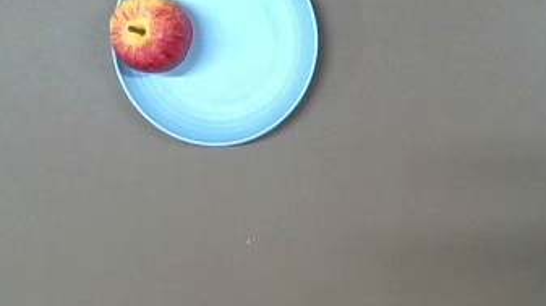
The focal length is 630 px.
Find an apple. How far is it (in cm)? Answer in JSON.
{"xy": [153, 34], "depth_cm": 56.6}
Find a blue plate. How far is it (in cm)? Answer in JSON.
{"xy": [250, 47], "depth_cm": 61.7}
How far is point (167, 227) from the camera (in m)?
0.657
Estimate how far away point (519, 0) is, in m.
0.605
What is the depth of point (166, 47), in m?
0.572
